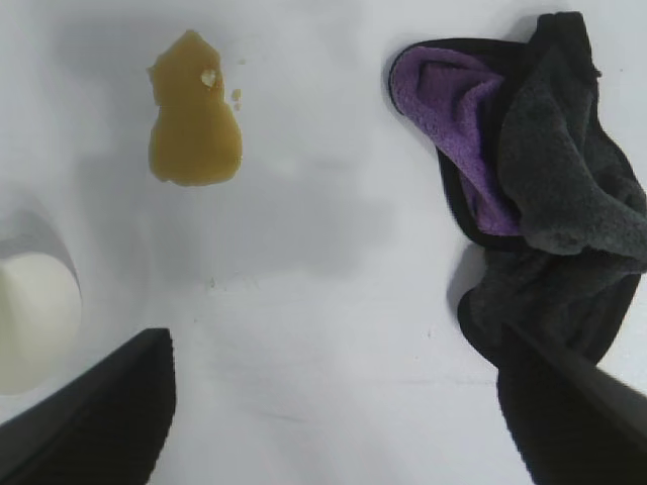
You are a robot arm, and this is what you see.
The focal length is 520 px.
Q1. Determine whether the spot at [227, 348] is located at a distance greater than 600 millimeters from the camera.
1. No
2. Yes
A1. 1. No

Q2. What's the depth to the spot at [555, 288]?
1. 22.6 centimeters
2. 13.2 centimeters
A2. 1. 22.6 centimeters

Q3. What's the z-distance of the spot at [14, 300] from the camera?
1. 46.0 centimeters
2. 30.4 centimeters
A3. 2. 30.4 centimeters

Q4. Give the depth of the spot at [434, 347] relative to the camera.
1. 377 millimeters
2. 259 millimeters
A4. 2. 259 millimeters

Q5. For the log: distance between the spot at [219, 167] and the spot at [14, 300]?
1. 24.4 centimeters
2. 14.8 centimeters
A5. 2. 14.8 centimeters

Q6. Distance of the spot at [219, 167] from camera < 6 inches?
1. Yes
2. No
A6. 2. No

